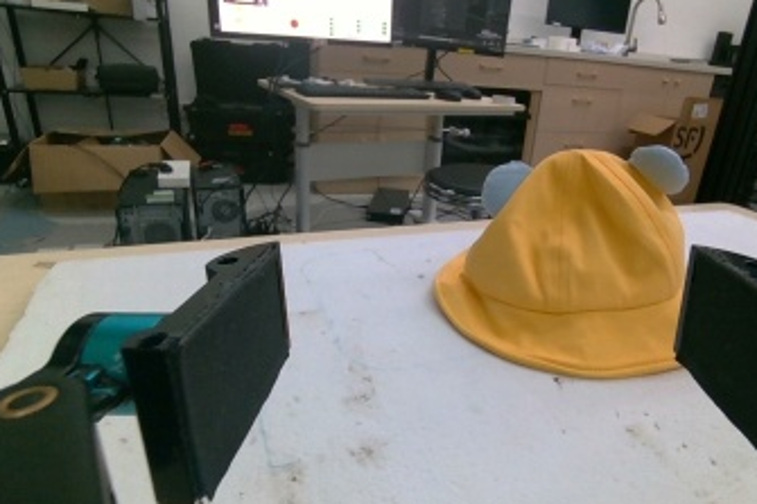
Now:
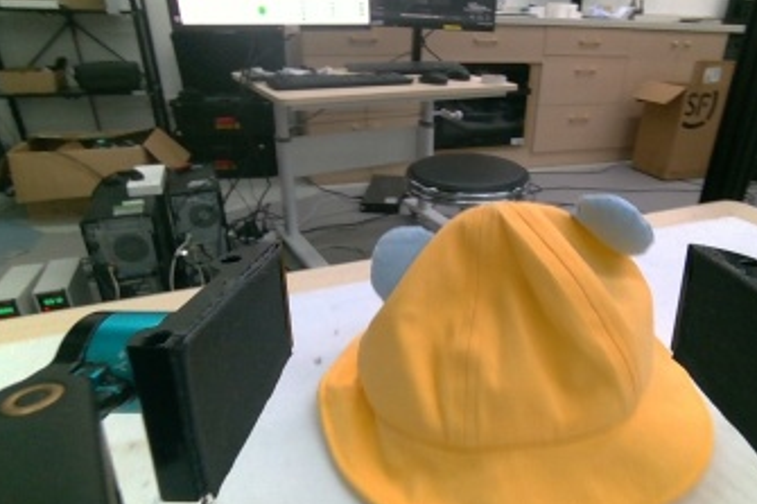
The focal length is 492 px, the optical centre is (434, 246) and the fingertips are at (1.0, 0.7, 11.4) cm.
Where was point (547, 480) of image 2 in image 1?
[618, 333]
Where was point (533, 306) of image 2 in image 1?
[605, 218]
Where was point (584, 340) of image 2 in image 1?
[644, 238]
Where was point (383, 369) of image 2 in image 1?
[494, 261]
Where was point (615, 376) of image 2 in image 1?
[666, 263]
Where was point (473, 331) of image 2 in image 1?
[562, 233]
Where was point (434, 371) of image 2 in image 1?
[535, 261]
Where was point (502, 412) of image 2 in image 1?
[587, 287]
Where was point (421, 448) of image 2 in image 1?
[525, 313]
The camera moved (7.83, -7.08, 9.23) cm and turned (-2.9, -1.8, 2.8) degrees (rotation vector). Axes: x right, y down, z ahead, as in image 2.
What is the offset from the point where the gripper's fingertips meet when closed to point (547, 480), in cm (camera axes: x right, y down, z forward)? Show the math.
Same point in image 1: (618, 333)
Lens distortion: small
Without the rotation = (618, 333) rotated by (2.9, 1.8, -2.8) degrees = (638, 299)
Disparity in y = 299 − 480 = -181 px
Pixels from centre = 299 − 246 = 53 px
Depth = (focal length × move down − pixels from centre × move ahead) / disparity = (492 × (-7.08) − 53 × 9.23) / (-181) = (-3483.36 − 489.19) / (-181) = -3972.55 / (-181) = 21.9 cm
Right of the camera = (x − centre x) × depth / focal length = (547 − 434) × 21.9 / 492 = 5.0 cm
Down from the camera = (y − centre y) × depth / focal length = (480 − 246) × 21.9 / 492 = 10.4 cm
Offset = (right, down, depth) − fingertips = (5.0, 10.4, 21.9) − (1.0, 0.7, 11.4) = (4.0, 9.7, 10.5) cm
Is that point where the fingertips would close? no
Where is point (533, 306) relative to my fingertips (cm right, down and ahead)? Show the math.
Same point in image 1: (605, 218)
Lens distortion: small
Without the rotation = (605, 218) rotated by (2.9, 1.8, -2.8) degrees = (621, 184)
Disparity in y = 184 − 306 = -122 px
Pixels from centre = 184 − 246 = -62 px
Depth = (focal length × move down − pixels from centre × move ahead) / disparity = (492 × (-7.08) − (-62) × 9.23) / (-122) = (-3483.36 − (-572.26)) / (-122) = -2911.1 / (-122) = 23.9 cm
Right of the camera = (x − centre x) × depth / focal length = (533 − 434) × 23.9 / 492 = 4.8 cm
Down from the camera = (y − centre y) × depth / focal length = (306 − 246) × 23.9 / 492 = 2.9 cm
Offset = (right, down, depth) − fingertips = (4.8, 2.9, 23.9) − (1.0, 0.7, 11.4) = (3.8, 2.2, 12.5) cm
Is that point where the fingertips would close? no
